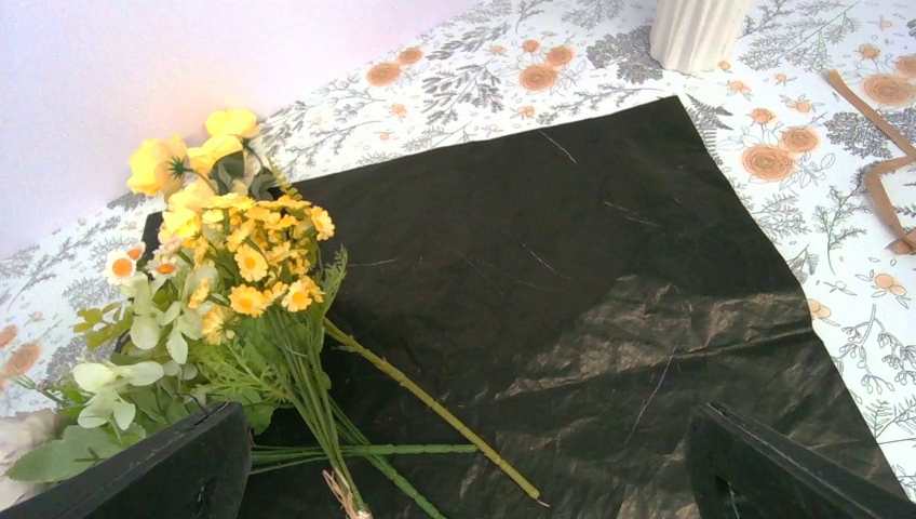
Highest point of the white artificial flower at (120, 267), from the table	5 inches
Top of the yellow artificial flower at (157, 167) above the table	3 inches
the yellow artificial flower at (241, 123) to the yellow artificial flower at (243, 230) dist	10 inches
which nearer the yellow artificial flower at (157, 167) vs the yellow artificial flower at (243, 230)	the yellow artificial flower at (243, 230)
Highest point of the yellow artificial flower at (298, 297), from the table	4 inches
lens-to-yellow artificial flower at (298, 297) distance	12 inches
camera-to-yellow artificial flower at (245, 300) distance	11 inches
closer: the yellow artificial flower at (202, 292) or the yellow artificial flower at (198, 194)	the yellow artificial flower at (202, 292)
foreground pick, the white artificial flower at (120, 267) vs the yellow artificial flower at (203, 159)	the white artificial flower
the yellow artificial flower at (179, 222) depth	16 inches
